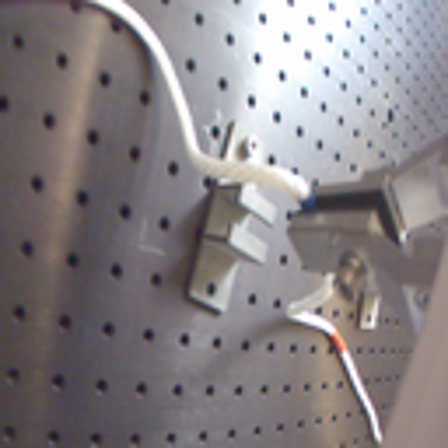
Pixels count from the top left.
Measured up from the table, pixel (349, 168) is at 0.0 inches.
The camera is 7.4 inches above the table.
